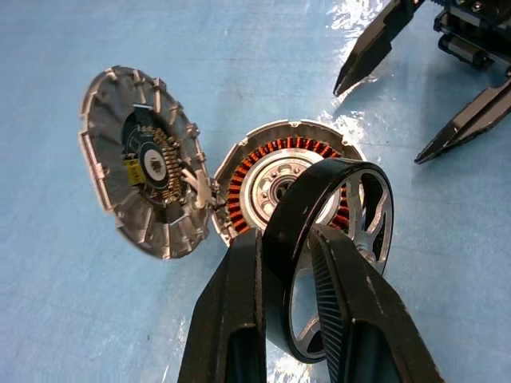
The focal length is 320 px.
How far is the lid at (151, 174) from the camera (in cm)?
14.5
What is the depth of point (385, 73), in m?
0.24
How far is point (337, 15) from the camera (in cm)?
27.3
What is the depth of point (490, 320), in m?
0.17
